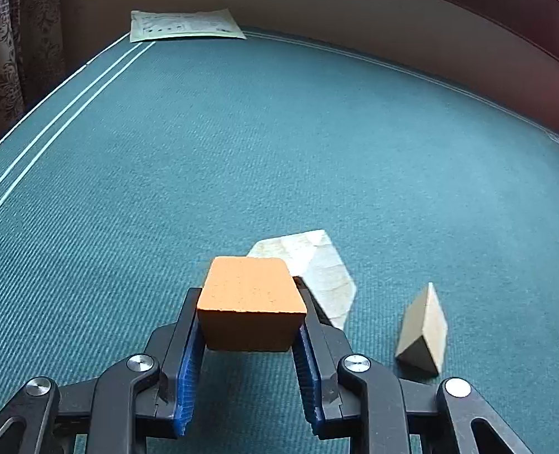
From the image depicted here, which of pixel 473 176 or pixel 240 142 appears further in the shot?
pixel 473 176

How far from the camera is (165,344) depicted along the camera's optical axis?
85 mm

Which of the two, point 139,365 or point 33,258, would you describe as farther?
point 33,258

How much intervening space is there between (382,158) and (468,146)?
0.132m

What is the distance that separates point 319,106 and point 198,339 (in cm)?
25.5

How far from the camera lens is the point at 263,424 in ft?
0.397

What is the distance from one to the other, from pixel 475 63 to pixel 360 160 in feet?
1.335

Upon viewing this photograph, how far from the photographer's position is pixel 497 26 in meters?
0.412

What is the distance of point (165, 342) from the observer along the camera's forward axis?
0.087 meters

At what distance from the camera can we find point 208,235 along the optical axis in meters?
0.178

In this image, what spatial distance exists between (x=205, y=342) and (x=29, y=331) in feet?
0.301

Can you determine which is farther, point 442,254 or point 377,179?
point 377,179

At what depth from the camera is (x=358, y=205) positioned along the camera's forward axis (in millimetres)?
218

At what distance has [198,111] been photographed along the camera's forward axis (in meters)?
0.254

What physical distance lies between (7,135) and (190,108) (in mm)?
153

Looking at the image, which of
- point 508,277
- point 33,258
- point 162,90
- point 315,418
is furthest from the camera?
point 162,90

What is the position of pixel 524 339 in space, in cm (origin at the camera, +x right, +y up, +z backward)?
(15.8, -7.3, -16.9)

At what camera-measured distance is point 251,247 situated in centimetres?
17.9

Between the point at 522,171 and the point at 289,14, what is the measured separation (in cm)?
38.8

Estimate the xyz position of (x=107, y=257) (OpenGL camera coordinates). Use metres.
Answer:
(-0.085, -0.016, -0.155)

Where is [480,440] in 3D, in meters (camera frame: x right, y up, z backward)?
(0.045, -0.047, -0.055)

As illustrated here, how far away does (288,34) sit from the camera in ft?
1.415

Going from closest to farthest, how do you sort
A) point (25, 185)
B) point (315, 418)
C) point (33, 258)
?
point (315, 418) → point (33, 258) → point (25, 185)
